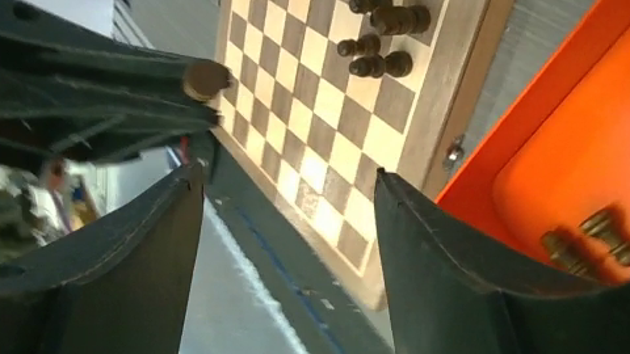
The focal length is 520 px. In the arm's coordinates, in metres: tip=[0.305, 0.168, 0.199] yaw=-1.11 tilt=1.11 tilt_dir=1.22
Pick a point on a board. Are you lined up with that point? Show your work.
Board: at (311, 129)
Spot straight below the gripper: (587, 117)
Offset right in the image: about -0.202 m
Offset up in the image: about -0.037 m
Image right, in the arm's axes = (cos(yaw), sin(yaw)) = (cos(-1.11), sin(-1.11)) = (0.445, -0.896)
Image up, in the arm's axes = (-sin(yaw), cos(yaw)) = (0.896, 0.445)
Move = offset right * image right + offset up * image up = -0.202 * (0.445, -0.896) + (-0.037) * (0.896, 0.445) = (-0.123, 0.165) m
Goal = tip + move = (0.305, 0.168) + (-0.123, 0.165) = (0.182, 0.333) m
Distance to move = sqrt((-0.123)^2 + 0.165^2) = 0.206 m
Lined up (within 0.02 m)? 0.206 >= 0.02, so no
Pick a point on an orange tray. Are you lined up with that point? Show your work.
Orange tray: at (612, 127)
Spot straight below the gripper: (587, 117)
Offset right in the image: about 0.012 m
Offset up in the image: about -0.004 m
Image right, in the arm's axes = (cos(yaw), sin(yaw)) = (cos(-1.11), sin(-1.11)) = (0.445, -0.896)
Image up, in the arm's axes = (-sin(yaw), cos(yaw)) = (0.896, 0.445)
Move = offset right * image right + offset up * image up = 0.012 * (0.445, -0.896) + (-0.004) * (0.896, 0.445) = (0.002, -0.013) m
Goal = tip + move = (0.305, 0.168) + (0.002, -0.013) = (0.307, 0.155) m
Distance to move = sqrt(0.002^2 + (-0.013)^2) = 0.013 m
Lined up (within 0.02 m)? 0.013 < 0.02, so yes
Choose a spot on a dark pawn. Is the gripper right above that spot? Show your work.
Dark pawn: at (361, 4)
Spot straight below the gripper: (587, 117)
Offset right in the image: about -0.116 m
Offset up in the image: about 0.056 m
Image right, in the arm's axes = (cos(yaw), sin(yaw)) = (cos(-1.11), sin(-1.11)) = (0.445, -0.896)
Image up, in the arm's axes = (-sin(yaw), cos(yaw)) = (0.896, 0.445)
Move = offset right * image right + offset up * image up = -0.116 * (0.445, -0.896) + 0.056 * (0.896, 0.445) = (-0.001, 0.129) m
Goal = tip + move = (0.305, 0.168) + (-0.001, 0.129) = (0.304, 0.297) m
Distance to move = sqrt((-0.001)^2 + 0.129^2) = 0.129 m
Lined up (within 0.02 m)? 0.129 >= 0.02, so no
